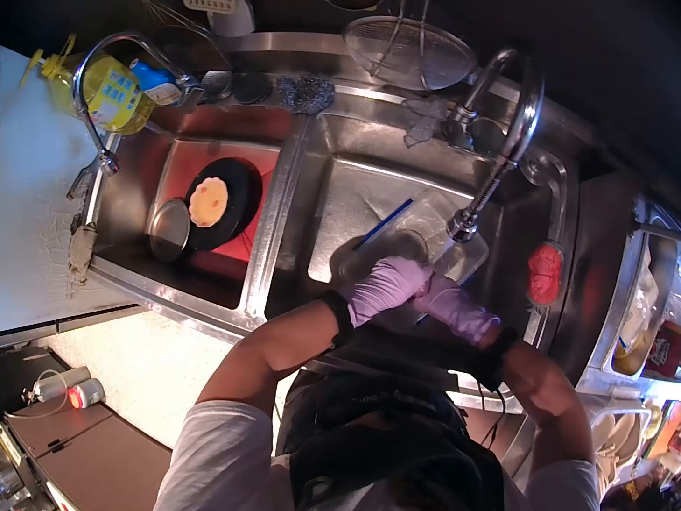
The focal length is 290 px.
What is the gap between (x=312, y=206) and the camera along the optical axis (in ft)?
2.375

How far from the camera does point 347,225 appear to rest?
2.423ft

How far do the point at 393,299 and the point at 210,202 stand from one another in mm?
603

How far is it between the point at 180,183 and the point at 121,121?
31.8 cm

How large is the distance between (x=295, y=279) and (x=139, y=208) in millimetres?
571

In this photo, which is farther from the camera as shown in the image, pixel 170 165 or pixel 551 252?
pixel 170 165

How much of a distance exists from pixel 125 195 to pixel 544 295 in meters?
1.119

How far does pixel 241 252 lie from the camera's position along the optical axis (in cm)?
70.4

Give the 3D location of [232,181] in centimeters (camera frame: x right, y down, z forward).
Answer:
(-28.1, -19.9, 70.4)

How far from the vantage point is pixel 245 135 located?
75.7cm

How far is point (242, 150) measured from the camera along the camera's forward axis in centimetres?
76.2

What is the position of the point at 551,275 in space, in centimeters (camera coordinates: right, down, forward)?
(41.1, 3.3, 44.8)

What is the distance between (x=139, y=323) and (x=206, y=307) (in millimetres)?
1237

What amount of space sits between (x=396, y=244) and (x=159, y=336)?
4.613 feet

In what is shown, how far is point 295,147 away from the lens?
0.503 meters

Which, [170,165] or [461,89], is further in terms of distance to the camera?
[170,165]

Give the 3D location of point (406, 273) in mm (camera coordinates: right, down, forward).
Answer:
(104, 27, 441)

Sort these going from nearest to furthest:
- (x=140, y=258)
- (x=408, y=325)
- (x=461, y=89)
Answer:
(x=461, y=89) < (x=408, y=325) < (x=140, y=258)

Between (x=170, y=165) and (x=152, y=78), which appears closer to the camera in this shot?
(x=152, y=78)

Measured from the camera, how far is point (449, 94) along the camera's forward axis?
436 millimetres

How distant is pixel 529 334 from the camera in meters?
0.458

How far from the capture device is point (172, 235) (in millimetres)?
753

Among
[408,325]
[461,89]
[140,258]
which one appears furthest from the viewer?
[140,258]
